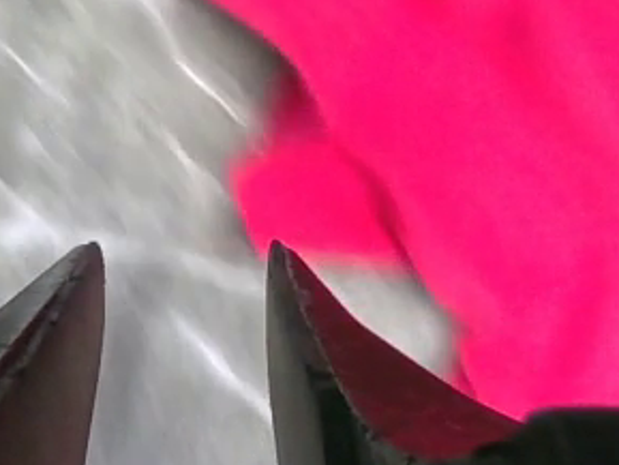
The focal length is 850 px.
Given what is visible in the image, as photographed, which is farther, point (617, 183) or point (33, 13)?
point (617, 183)

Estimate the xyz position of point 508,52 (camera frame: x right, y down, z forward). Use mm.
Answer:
(48, -44, 208)

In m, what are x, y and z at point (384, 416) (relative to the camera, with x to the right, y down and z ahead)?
(0.007, 0.017, 0.079)

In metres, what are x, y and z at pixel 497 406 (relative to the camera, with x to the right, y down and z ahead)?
(0.051, 0.047, 0.242)

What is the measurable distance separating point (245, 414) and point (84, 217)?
0.236 ft

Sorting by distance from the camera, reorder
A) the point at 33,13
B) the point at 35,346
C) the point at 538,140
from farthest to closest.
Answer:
the point at 538,140, the point at 33,13, the point at 35,346

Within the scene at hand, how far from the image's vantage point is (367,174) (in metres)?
0.209

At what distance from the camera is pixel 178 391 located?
0.767 ft

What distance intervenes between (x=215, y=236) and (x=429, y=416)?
0.146 meters

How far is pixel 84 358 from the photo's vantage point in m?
0.131

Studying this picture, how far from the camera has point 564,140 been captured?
21.8cm

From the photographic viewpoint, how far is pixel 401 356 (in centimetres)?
9.9

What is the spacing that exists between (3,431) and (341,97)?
0.136m

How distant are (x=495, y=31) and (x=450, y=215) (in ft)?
0.153

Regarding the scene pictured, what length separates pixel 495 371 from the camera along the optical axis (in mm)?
238

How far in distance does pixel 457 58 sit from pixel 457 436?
14.7 centimetres

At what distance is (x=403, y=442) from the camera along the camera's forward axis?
0.070 m

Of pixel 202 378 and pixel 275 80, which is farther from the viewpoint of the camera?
pixel 202 378

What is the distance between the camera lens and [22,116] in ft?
0.664

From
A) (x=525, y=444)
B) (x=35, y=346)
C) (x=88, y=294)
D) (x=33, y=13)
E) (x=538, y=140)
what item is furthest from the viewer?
(x=538, y=140)

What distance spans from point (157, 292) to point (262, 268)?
2.9 centimetres

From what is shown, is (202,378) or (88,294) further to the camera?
(202,378)

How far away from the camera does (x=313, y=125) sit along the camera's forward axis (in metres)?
0.205
